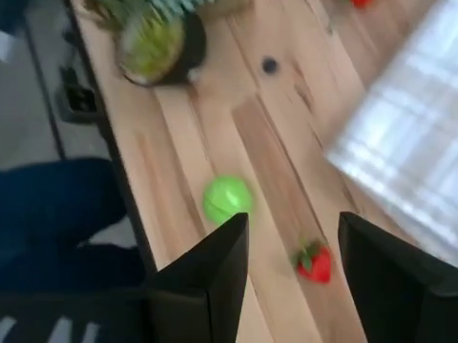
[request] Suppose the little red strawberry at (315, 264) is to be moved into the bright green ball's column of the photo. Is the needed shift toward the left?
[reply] Yes.
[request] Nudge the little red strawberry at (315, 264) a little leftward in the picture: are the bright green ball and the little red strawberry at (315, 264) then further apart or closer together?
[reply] Closer together.
